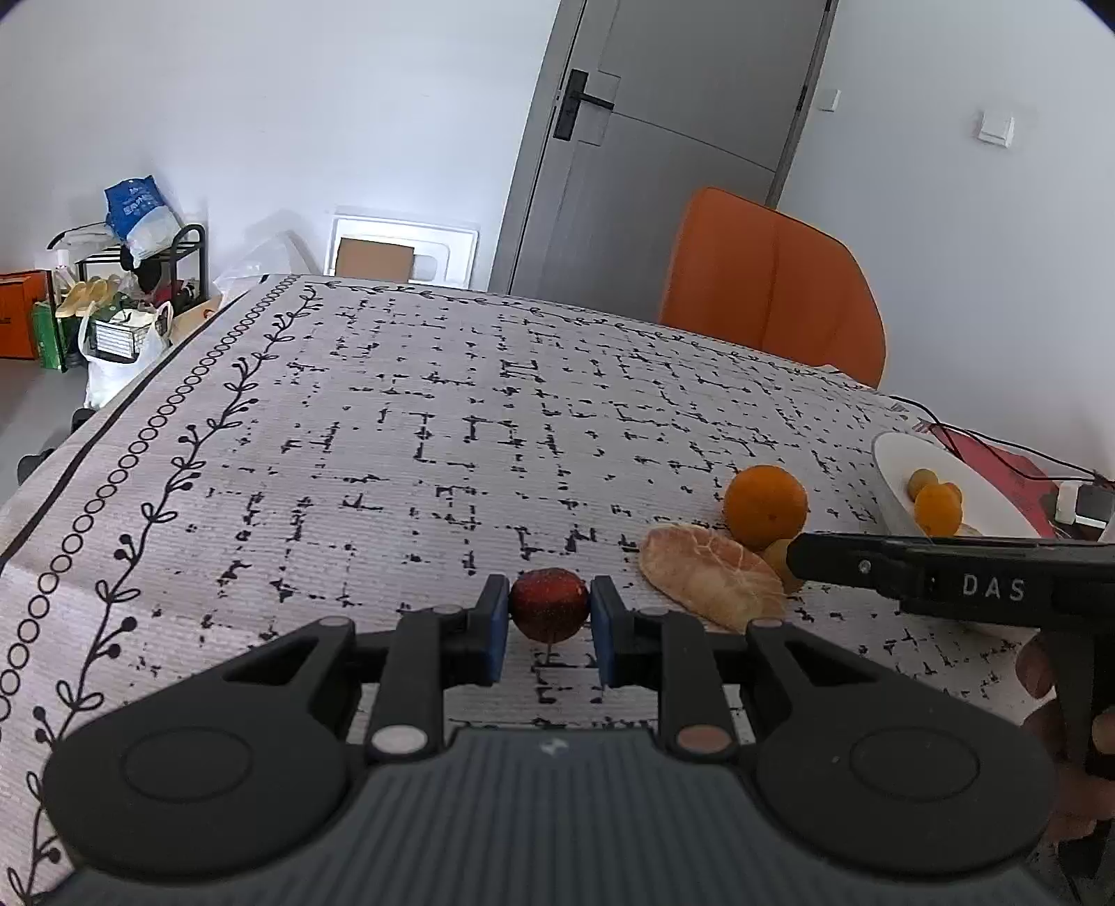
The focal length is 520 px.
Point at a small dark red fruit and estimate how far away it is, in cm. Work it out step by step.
Position in the image: (548, 603)
Opposite edges: (549, 568), (549, 647)
Span in the image = 647 - 568 = 79 px
True span: about 2.3 cm
Depth = focal length * true span / span in the image = 520 * 2.3 / 79 = 15.1 cm
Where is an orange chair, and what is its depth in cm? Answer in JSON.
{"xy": [774, 286], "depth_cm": 77.2}
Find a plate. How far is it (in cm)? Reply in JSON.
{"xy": [899, 454], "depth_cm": 32.6}
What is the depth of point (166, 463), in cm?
18.6
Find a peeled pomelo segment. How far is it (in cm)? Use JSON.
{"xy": [708, 574], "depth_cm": 20.3}
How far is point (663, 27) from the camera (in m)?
1.15
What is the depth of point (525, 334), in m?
0.39
